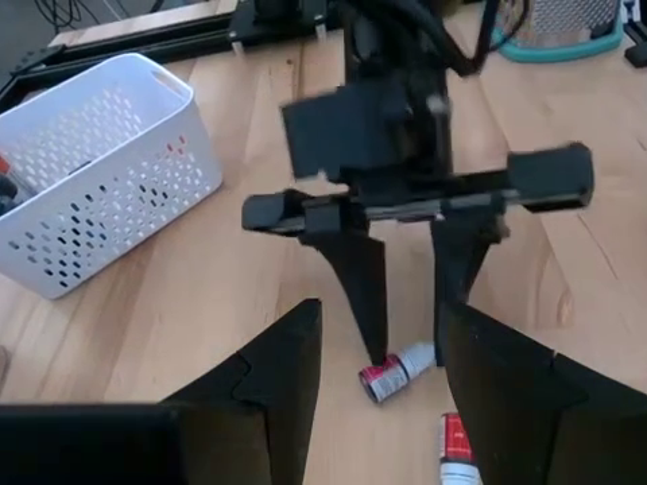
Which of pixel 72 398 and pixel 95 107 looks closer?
pixel 72 398

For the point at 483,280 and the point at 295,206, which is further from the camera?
the point at 483,280

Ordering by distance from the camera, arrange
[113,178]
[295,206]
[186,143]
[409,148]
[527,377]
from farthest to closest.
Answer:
[186,143]
[113,178]
[295,206]
[409,148]
[527,377]

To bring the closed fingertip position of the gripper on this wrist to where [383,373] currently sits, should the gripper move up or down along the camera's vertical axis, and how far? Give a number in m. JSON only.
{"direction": "down", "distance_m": 0.052}

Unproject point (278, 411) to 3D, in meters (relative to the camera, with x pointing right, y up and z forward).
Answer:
(-0.007, -0.025, 0.065)

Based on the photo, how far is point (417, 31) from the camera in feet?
0.659

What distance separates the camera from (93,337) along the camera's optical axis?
31.6 cm

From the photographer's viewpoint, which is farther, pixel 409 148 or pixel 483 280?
pixel 483 280

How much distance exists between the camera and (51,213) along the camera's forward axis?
29.5 centimetres

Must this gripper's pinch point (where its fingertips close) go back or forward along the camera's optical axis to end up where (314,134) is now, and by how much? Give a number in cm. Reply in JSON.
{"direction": "forward", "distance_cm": 6.9}

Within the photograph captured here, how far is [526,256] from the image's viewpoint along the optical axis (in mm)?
280

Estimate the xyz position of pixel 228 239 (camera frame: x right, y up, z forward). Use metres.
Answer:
(-0.074, 0.003, 0.349)

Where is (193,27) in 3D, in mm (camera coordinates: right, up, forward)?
(-177, 294, 604)

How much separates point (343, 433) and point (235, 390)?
192 mm

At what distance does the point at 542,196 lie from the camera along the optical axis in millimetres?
179

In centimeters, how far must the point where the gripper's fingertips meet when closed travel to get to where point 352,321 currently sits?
17.3

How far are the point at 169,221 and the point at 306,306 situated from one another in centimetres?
29.4

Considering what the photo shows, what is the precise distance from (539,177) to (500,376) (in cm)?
13.2

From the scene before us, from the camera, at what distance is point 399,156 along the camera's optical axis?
0.569ft

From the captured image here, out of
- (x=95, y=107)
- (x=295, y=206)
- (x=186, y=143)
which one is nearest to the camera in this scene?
(x=295, y=206)

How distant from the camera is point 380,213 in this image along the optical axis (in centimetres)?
23.2

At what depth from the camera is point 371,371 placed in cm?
23.9

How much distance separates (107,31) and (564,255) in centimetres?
71.9

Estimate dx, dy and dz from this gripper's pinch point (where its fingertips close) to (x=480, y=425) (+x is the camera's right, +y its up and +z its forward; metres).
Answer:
(0.015, -0.015, -0.028)

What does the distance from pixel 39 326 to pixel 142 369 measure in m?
0.106

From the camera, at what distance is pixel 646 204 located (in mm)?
285

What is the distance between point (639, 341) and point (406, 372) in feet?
0.427
